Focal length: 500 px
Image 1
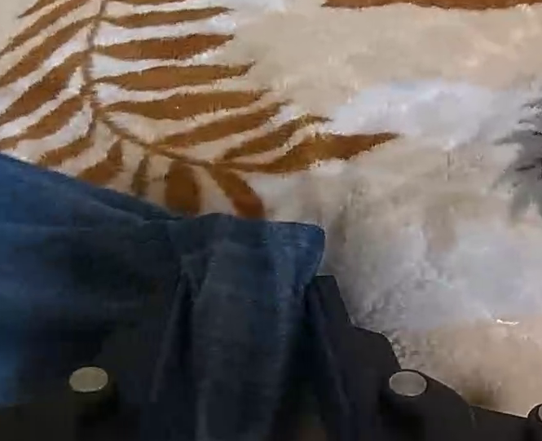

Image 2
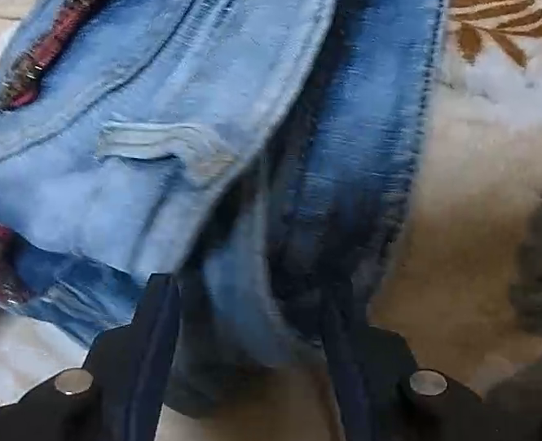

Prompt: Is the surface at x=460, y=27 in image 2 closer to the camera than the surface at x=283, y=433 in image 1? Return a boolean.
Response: False

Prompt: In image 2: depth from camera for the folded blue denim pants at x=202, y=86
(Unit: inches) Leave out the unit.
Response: 5.8

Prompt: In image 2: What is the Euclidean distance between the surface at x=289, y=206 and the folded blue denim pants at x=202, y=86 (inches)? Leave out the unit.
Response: 1.9

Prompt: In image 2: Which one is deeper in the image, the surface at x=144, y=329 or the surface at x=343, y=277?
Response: surface at x=343, y=277

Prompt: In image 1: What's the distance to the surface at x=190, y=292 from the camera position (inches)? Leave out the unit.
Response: 4.2

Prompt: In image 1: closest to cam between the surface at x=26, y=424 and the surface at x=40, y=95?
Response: surface at x=26, y=424

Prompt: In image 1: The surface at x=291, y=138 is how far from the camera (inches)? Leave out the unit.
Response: 6.2

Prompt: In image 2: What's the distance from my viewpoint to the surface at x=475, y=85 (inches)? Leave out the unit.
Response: 7.4

